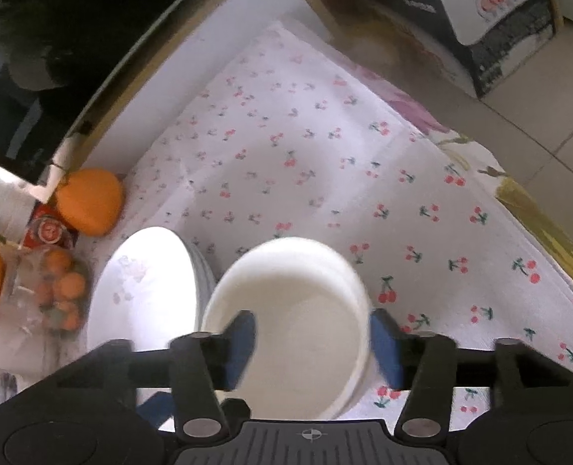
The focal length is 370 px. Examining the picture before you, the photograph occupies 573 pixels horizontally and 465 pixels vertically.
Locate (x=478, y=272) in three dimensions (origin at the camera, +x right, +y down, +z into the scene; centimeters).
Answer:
(11.0, 2.4, 19.4)

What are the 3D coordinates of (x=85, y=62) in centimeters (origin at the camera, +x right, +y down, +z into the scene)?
(-24.4, -20.1, 36.8)

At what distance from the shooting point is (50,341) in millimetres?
464

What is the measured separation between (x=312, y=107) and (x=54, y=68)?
315mm

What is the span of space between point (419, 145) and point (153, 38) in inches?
16.11

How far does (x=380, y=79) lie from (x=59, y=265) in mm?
452

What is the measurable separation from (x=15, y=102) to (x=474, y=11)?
63.0cm

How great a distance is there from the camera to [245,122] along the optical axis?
38.7 cm

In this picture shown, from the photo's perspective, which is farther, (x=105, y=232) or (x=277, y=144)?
(x=105, y=232)

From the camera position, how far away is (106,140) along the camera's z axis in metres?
0.49

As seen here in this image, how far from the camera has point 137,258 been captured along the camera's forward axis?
0.35m

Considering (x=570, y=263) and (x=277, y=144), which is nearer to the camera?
(x=570, y=263)

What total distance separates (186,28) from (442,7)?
34.6 cm

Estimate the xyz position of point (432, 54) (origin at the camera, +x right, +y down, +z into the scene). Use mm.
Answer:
(254, -315, 572)

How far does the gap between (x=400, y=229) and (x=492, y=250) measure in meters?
0.06

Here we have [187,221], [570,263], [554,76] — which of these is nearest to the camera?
[570,263]

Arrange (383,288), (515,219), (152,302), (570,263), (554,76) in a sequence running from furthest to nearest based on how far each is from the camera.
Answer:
(554,76)
(152,302)
(383,288)
(515,219)
(570,263)

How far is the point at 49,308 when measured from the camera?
423mm

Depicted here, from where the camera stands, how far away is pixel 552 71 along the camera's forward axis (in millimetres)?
487

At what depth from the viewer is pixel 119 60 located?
0.39 metres

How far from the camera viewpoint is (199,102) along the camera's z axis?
0.47 metres

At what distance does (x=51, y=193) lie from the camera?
50.3cm

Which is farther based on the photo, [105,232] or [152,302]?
[105,232]
